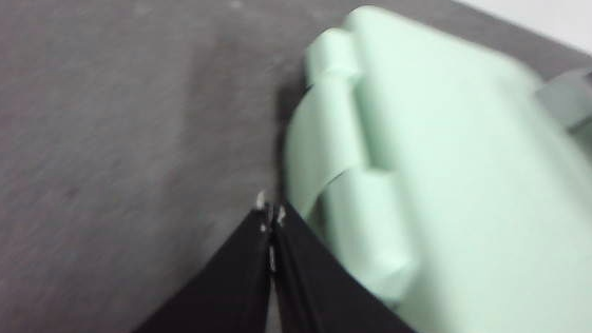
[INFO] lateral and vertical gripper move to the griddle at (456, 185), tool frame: right: 84 millimetres; down: 44 millimetres
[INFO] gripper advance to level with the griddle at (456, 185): 91 millimetres
